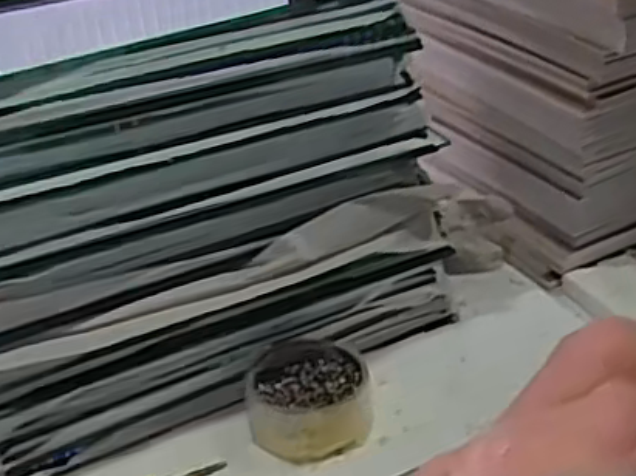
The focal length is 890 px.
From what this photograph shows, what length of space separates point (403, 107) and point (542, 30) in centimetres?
16.3

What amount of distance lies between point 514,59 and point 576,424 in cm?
60.5

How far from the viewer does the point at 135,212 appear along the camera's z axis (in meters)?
0.571

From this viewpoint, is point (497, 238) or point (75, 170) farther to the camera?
point (497, 238)

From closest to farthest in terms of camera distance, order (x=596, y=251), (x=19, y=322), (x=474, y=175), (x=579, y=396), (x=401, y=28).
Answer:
(x=579, y=396)
(x=19, y=322)
(x=401, y=28)
(x=596, y=251)
(x=474, y=175)

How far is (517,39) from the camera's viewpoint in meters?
0.744

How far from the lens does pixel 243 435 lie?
61.3 centimetres

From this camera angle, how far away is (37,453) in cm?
58.2

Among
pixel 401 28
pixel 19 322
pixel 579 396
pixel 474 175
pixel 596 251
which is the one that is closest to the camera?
pixel 579 396

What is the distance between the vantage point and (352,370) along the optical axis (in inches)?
24.79

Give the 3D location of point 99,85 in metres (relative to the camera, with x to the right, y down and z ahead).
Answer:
(-0.135, -0.094, 0.543)

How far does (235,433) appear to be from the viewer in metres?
0.615

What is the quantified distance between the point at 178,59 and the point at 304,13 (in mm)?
93

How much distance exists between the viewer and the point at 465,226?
2.652 ft

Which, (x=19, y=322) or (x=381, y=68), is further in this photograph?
(x=381, y=68)

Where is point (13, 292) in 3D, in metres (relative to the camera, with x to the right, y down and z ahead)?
(-0.187, 0.034, 0.537)

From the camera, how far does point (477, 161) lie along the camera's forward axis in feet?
2.829

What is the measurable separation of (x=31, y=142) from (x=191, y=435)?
229 millimetres

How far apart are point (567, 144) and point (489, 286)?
0.156 m

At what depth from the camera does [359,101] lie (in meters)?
0.617

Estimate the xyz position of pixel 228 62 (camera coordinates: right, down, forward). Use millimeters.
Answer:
(-59, -116, 581)

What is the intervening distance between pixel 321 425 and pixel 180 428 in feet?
0.329

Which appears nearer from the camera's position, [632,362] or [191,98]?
[632,362]
